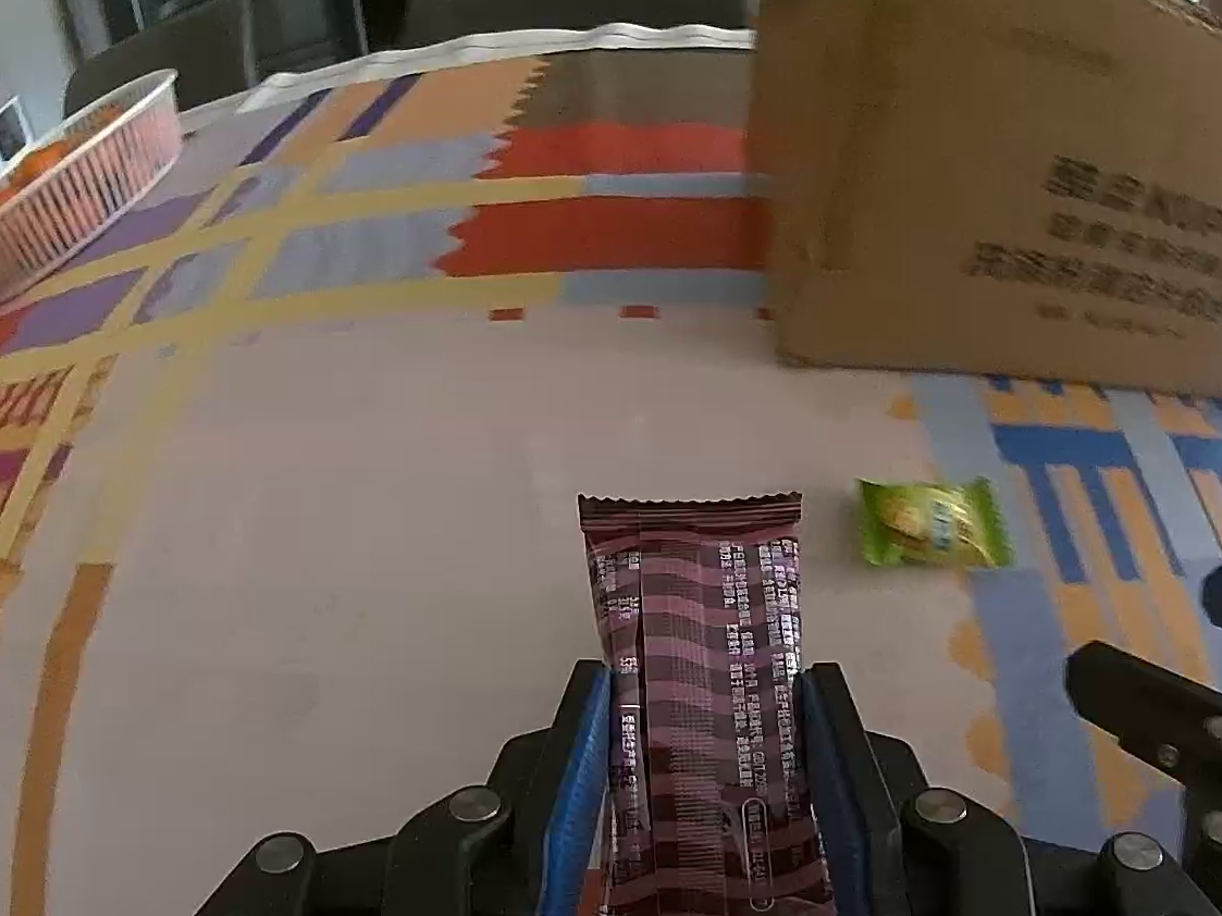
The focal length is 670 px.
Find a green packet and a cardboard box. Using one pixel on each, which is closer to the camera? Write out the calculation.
Green packet: at (946, 525), depth: about 17.5 cm
Cardboard box: at (1025, 162), depth: about 14.9 cm
Comparison: 14.9 < 17.5
Closer to the camera: cardboard box
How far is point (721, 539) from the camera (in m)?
0.129
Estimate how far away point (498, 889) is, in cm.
6.6
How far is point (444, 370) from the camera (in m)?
0.218
